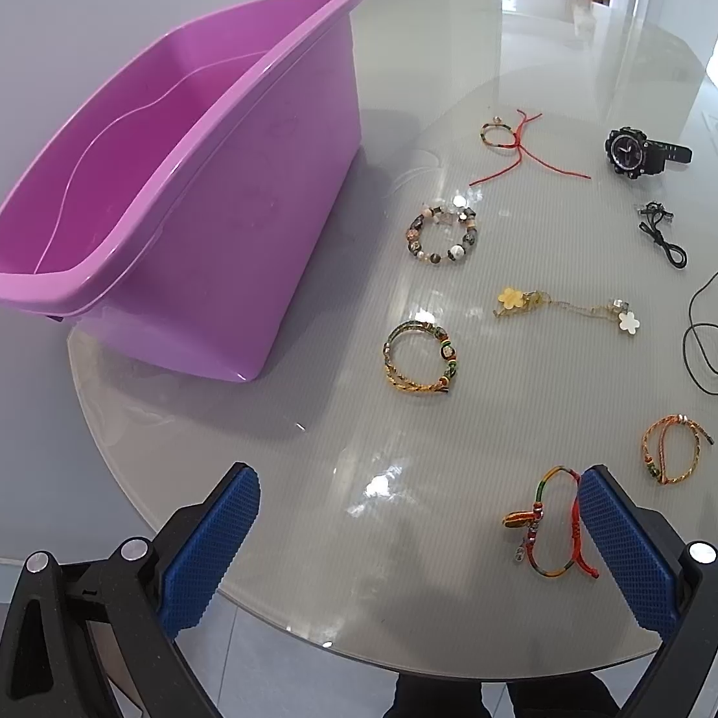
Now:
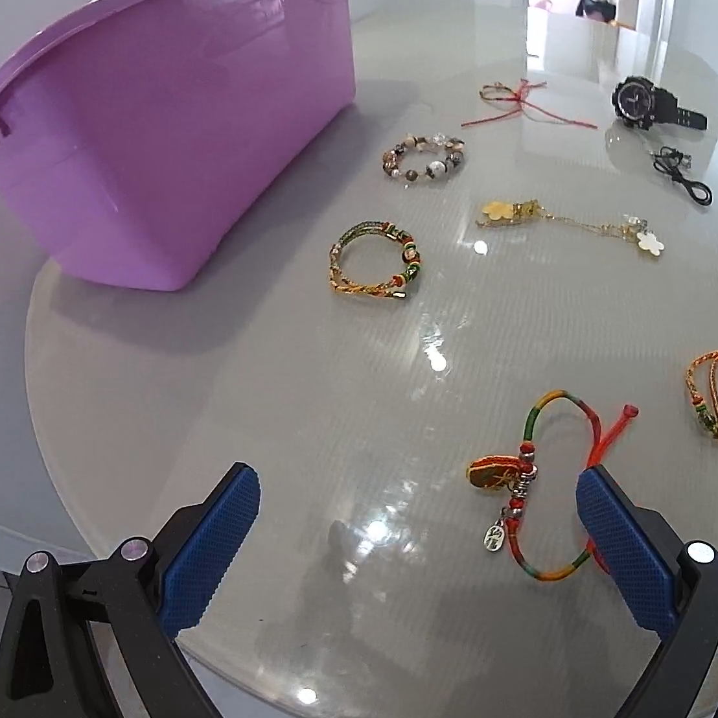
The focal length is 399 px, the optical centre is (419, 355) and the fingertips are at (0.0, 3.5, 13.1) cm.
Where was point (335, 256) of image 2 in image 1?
[388, 354]
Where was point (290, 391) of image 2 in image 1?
[373, 472]
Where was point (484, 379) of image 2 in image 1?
[507, 456]
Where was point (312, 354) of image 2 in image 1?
[385, 442]
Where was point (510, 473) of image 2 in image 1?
[528, 521]
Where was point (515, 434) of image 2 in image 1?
[529, 496]
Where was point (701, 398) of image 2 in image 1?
[651, 457]
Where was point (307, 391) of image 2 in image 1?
[386, 471]
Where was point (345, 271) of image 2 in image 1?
[398, 369]
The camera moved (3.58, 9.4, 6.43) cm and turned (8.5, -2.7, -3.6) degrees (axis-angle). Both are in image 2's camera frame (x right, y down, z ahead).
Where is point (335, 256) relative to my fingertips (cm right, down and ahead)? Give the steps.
In image 1: (388, 354)
Lens distortion: small
Corrected for the turn = (388, 354) rotated by (-8.5, 2.7, 3.6) degrees = (405, 412)
Parallax in y = 412 - 256 = 156 px
Pixels from centre = 412 - 355 = 57 px
Depth = (focal length × move down - pixels from centre × move ahead) / parallax = (399 × 9.4 - 57 × 6.43) / 156 = (3750.6 - 366.51) / 156 = 3384.09 / 156 = 21.7 cm
Right of the camera ≈ -4.7 cm
Down from the camera ≈ -5.6 cm
Offset = (right, down, depth) - fingertips = (-4.7, -5.6, 21.7) - (0.0, 3.5, 13.1) = (-4.7, -9.1, 8.6) cm
Between the fingers? no
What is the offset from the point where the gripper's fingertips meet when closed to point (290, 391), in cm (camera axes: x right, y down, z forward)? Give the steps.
In image 1: (373, 472)
Lens distortion: small
Corrected for the turn = (373, 472) rotated by (-8.5, 2.7, 3.6) degrees = (380, 536)
Parallax in y = 536 - 391 = 145 px
Pixels from centre = 536 - 355 = 181 px
Depth = (focal length × move down - pixels from centre × move ahead) / parallax = (399 × 9.4 - 181 × 6.43) / 145 = (3750.6 - 1163.83) / 145 = 2586.77 / 145 = 17.8 cm
Right of the camera ≈ -6.0 cm
Down from the camera ≈ 1.7 cm
Offset = (right, down, depth) - fingertips = (-6.0, 1.7, 17.8) - (0.0, 3.5, 13.1) = (-6.0, -1.8, 4.7) cm
Between the fingers? no
